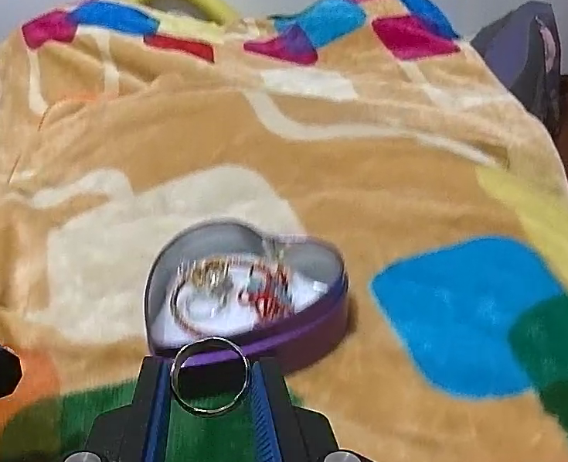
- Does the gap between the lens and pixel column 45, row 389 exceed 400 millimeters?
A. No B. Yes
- A
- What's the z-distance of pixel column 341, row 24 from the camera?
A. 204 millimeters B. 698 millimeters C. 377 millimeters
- B
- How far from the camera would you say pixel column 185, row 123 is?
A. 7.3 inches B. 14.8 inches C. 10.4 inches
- B
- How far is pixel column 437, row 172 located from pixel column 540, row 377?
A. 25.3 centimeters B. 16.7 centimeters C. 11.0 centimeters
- B
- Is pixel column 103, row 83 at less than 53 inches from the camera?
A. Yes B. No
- A
